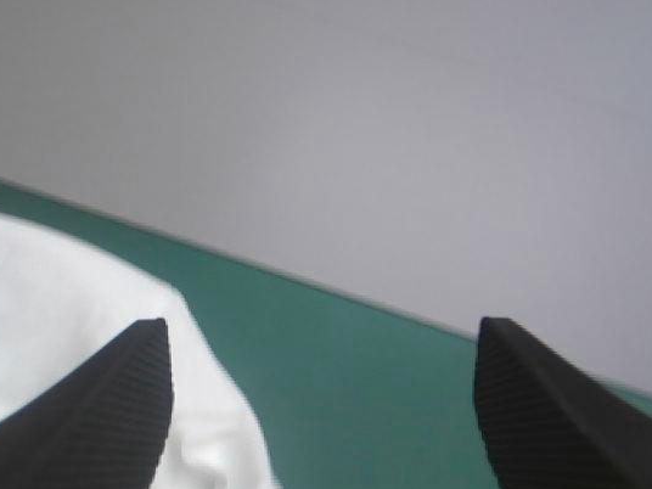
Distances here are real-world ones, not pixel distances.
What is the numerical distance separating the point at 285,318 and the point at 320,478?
0.363 feet

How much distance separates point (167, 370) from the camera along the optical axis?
0.119m

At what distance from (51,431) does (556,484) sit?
70 mm

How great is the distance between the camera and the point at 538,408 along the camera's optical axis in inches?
3.72

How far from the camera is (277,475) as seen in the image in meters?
0.365

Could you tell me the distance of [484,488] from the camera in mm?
387

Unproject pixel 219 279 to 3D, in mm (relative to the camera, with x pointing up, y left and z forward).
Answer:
(-25, 78, 443)

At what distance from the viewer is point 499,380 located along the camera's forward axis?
0.360ft

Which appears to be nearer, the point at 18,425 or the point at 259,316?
the point at 18,425

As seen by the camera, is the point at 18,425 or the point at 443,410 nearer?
the point at 18,425

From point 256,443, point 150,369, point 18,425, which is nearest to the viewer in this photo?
point 18,425

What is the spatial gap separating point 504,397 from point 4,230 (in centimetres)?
40.2

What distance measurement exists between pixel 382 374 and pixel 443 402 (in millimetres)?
44

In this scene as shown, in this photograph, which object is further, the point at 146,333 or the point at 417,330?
the point at 417,330

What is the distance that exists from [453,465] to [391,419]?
0.046 m

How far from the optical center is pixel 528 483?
10.0 cm

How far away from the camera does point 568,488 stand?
8.5cm

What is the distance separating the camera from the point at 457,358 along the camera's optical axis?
0.440 metres

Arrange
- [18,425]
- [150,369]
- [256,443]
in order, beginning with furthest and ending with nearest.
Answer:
[256,443] > [150,369] > [18,425]

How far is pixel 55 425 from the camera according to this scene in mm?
82

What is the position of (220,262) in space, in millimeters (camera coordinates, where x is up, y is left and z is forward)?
(-13, 79, 454)

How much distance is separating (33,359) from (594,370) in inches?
15.58

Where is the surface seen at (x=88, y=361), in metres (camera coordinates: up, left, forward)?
(-0.019, 0.039, 0.101)
